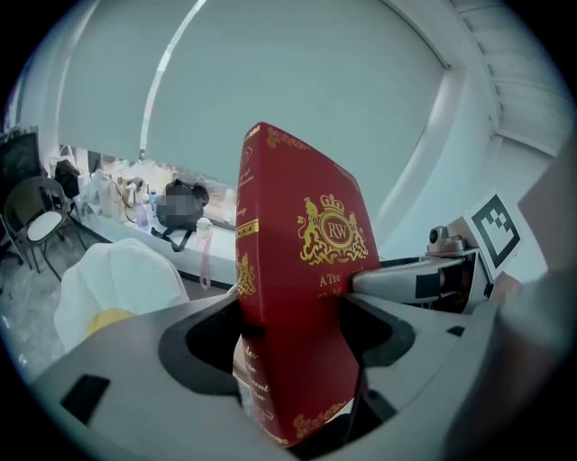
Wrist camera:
extra camera distance the point at (x=393, y=167) compared to the point at (x=334, y=239) ... 0.677 m
distance between the point at (x=315, y=124) and the book @ (x=297, y=278) ... 0.807 m
depth of the book @ (x=297, y=278) ... 0.095 m
spatial distance the point at (x=360, y=152) to the point at (x=292, y=298) ... 0.928 m
depth to the point at (x=315, y=124) ... 0.624 m
